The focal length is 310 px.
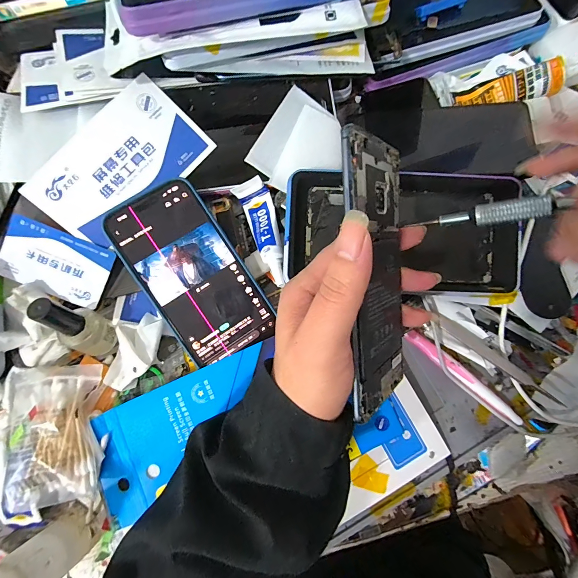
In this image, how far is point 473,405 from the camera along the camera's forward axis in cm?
26.8

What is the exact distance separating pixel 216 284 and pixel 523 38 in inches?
15.51

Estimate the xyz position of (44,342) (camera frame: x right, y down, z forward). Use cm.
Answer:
(-20.4, 4.4, 26.1)

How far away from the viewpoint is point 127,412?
250 mm

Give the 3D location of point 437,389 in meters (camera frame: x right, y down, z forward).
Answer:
(0.129, 0.088, 0.272)

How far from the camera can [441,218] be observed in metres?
0.194

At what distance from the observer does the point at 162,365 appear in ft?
0.908

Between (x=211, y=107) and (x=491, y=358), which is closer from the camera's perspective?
(x=491, y=358)

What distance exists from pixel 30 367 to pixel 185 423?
13.8 cm

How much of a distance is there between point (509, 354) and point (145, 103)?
0.382m

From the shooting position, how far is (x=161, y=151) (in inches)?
10.71

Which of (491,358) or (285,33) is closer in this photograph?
(285,33)

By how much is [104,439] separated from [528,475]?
34.7 centimetres

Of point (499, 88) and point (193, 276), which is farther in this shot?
point (499, 88)

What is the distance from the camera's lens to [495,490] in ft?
0.847

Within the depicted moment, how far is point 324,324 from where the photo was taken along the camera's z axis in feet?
0.476

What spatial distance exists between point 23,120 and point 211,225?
0.584 feet

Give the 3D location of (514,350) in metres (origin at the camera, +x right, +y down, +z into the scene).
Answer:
(0.201, 0.055, 0.280)

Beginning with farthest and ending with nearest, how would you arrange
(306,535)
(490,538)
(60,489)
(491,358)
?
(490,538) → (491,358) → (60,489) → (306,535)

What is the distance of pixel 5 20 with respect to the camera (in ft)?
0.863

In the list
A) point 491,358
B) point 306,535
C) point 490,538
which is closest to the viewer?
point 306,535

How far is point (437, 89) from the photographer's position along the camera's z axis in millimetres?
318

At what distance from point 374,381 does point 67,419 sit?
0.231 m
